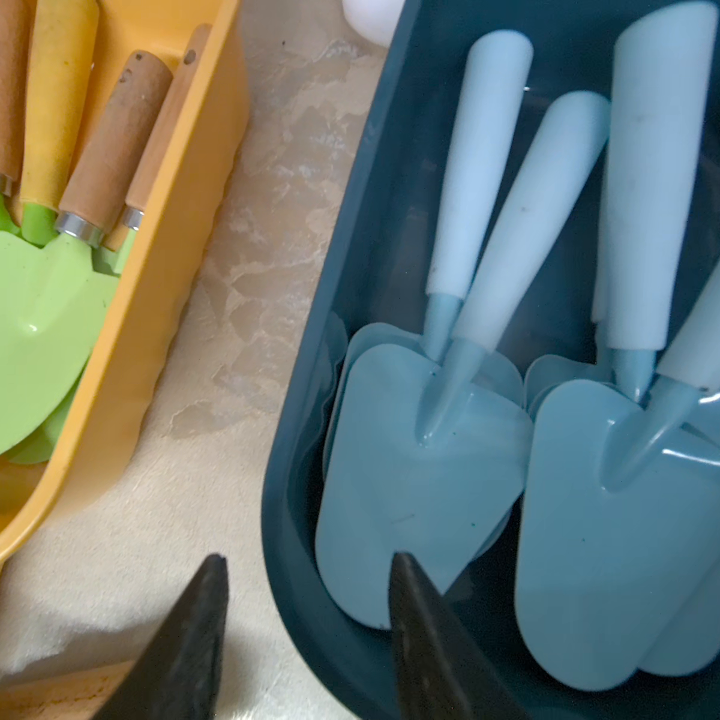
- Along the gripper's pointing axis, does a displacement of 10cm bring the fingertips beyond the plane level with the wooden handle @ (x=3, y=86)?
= No.
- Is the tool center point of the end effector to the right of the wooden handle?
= Yes.
